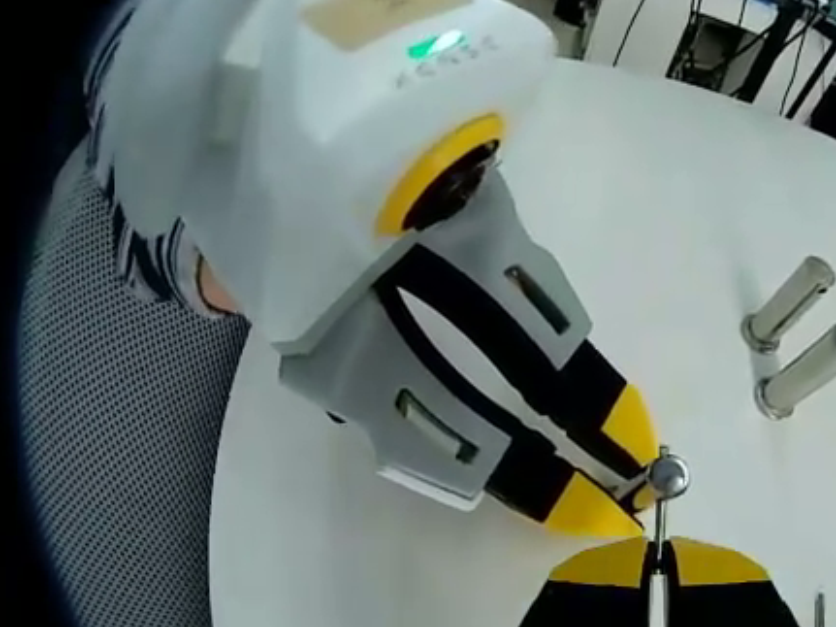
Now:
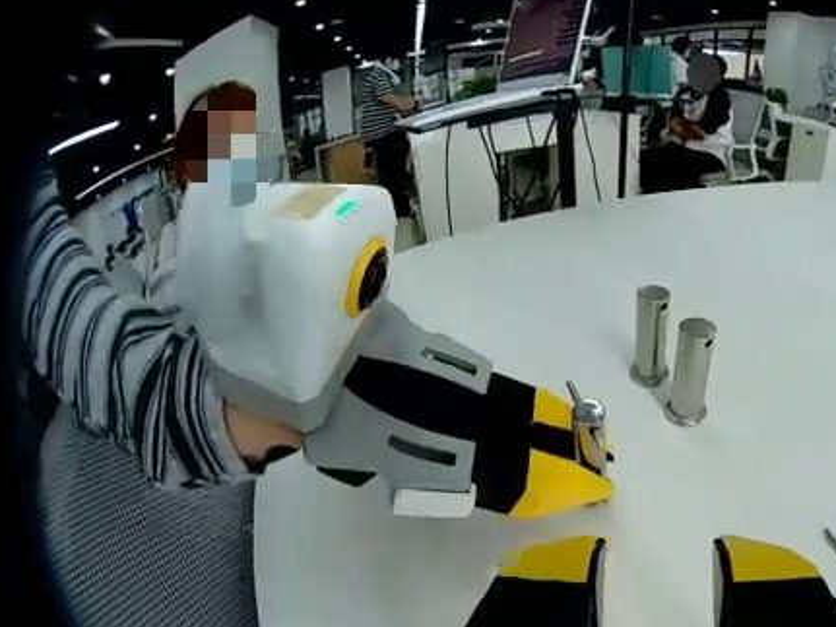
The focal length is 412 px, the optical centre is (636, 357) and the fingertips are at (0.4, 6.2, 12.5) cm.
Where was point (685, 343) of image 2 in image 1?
[824, 346]
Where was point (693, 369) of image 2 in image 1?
[814, 375]
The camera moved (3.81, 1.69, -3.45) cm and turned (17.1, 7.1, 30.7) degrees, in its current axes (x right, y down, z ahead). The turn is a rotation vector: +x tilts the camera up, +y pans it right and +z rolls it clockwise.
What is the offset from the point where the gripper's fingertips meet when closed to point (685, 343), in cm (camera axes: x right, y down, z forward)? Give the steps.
Same point in image 1: (824, 346)
Lens distortion: too large to triangulate
Estimated depth: about 21.4 cm
Right of the camera = (x - centre x) * depth / focal length = (685 - 636) * 21.4 / 412 = 2.5 cm
Down from the camera = (y - centre y) * depth / focal length = (343 - 357) * 21.4 / 412 = -0.7 cm
Offset = (right, down, depth) - fingertips = (2.5, -0.7, 21.4) - (0.4, 6.2, 12.5) = (2.1, -6.9, 8.9) cm
Between the fingers? no
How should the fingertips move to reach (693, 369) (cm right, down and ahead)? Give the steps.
Same point in image 1: (814, 375)
Lens distortion: too large to triangulate
Estimated depth: about 22.0 cm
Right of the camera = (x - centre x) * depth / focal length = (693 - 636) * 22.0 / 412 = 3.0 cm
Down from the camera = (y - centre y) * depth / focal length = (369 - 357) * 22.0 / 412 = 0.6 cm
Offset = (right, down, depth) - fingertips = (3.0, 0.6, 22.0) - (0.4, 6.2, 12.5) = (2.6, -5.6, 9.5) cm
Between the fingers? no
